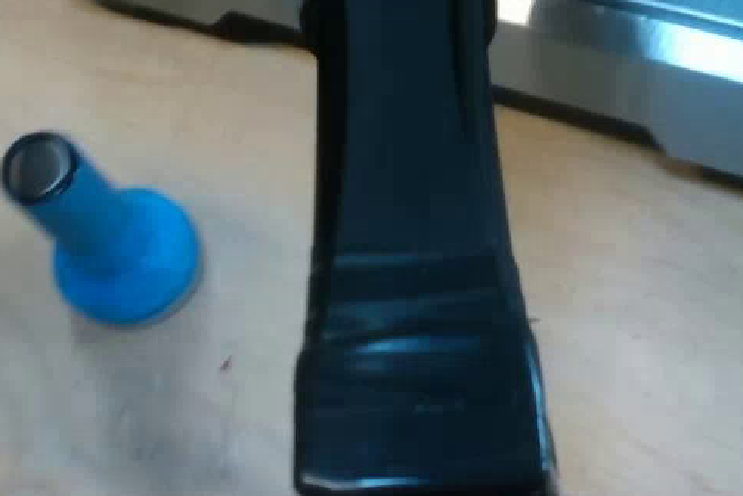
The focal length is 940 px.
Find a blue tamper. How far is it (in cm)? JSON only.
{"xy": [109, 234], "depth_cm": 29.7}
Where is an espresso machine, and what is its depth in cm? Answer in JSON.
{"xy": [703, 64], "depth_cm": 27.6}
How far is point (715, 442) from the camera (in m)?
0.294
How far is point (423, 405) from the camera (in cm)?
9.4
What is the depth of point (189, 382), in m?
0.323
